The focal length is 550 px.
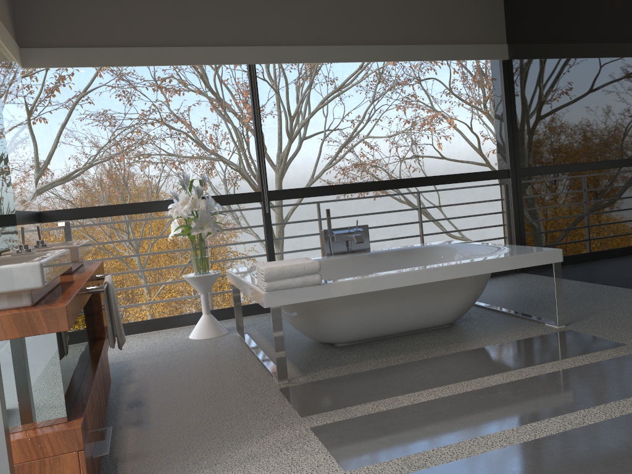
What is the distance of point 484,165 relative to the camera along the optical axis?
64.4 ft

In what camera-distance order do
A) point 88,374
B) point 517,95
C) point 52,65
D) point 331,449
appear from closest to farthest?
point 331,449 < point 88,374 < point 52,65 < point 517,95

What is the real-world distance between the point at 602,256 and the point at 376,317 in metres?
2.44

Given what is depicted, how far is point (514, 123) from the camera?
218 inches

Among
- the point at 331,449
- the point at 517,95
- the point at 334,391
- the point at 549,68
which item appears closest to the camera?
the point at 331,449

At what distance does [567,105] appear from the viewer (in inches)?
191

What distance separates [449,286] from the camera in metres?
3.50

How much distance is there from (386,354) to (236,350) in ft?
3.45

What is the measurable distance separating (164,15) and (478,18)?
3008 mm

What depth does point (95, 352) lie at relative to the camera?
2.76m

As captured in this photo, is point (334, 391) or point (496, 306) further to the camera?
point (496, 306)

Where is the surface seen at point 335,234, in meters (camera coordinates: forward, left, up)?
(4.40, -0.16, -0.02)

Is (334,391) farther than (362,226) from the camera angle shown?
No

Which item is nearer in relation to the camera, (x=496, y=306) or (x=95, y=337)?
(x=95, y=337)

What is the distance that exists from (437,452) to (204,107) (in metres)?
5.33

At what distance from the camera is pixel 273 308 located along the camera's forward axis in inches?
115

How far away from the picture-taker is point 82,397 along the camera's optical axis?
2.09m

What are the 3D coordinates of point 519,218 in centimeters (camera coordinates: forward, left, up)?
(563, -210, 13)

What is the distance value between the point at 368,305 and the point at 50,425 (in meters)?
1.96

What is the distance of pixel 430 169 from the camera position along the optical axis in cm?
710

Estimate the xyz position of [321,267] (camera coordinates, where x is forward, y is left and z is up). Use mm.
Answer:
(4190, -45, -276)

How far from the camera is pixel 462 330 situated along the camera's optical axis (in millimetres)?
3667

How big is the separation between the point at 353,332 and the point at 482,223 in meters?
4.42
